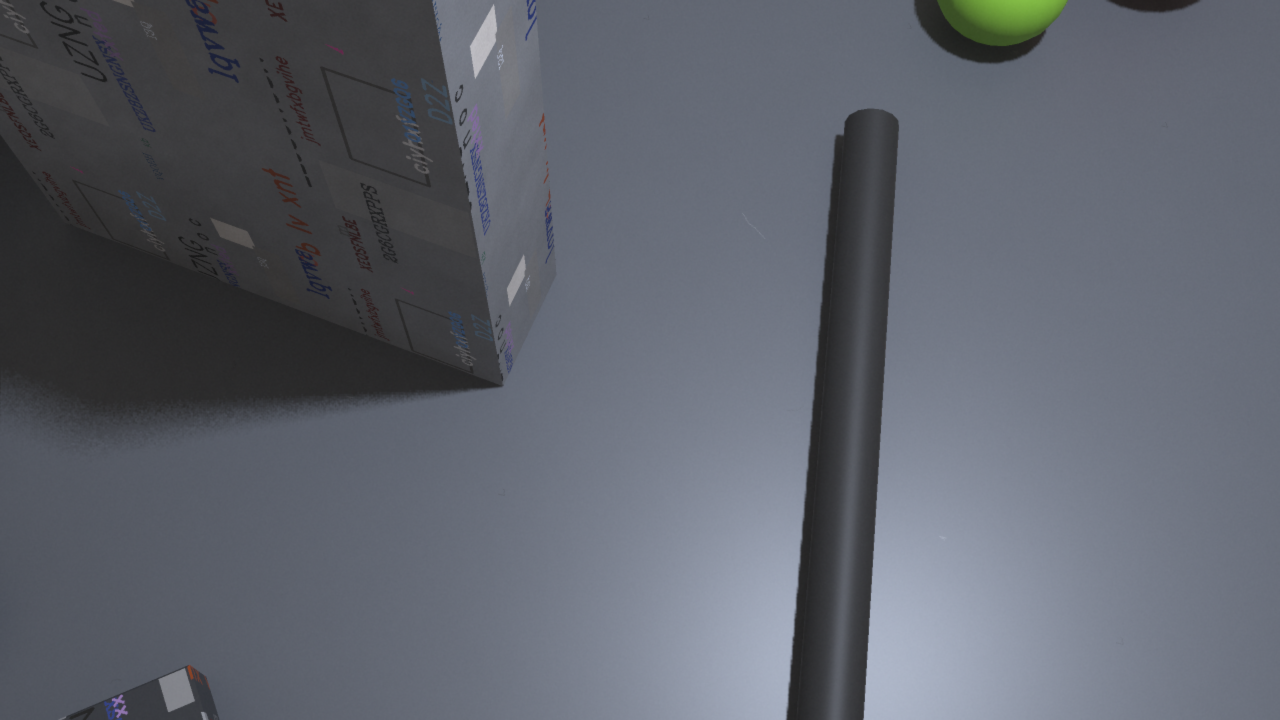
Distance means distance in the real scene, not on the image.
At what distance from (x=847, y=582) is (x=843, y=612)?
12 millimetres

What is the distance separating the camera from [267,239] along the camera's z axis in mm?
512

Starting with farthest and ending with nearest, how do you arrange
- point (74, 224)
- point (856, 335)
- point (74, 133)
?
1. point (74, 224)
2. point (856, 335)
3. point (74, 133)

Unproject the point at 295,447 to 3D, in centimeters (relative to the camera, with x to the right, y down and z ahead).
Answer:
(-14.3, 3.6, 54.2)

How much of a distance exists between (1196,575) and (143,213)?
17.90 inches

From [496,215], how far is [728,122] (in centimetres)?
19.4

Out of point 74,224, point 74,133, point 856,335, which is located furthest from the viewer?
point 74,224

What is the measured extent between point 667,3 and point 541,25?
63 mm

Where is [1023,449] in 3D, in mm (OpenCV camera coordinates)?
(161, 38, 549)

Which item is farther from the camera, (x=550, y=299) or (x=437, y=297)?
(x=550, y=299)

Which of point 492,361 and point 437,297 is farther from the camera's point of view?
point 492,361

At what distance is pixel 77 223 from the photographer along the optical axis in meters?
0.579

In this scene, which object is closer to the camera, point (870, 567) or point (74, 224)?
point (870, 567)

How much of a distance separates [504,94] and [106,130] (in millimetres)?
165

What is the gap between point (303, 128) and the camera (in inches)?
16.54

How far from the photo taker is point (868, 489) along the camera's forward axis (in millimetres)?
515

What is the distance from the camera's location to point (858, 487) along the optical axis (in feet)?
1.683

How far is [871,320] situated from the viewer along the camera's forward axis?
1.787ft

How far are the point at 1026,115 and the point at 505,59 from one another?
31.3 centimetres

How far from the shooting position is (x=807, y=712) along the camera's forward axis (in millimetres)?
480

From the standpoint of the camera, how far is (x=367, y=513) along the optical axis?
531mm

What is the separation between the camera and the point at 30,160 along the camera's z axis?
1.753 feet

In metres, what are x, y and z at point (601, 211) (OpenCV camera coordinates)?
(-0.018, -0.068, 0.593)
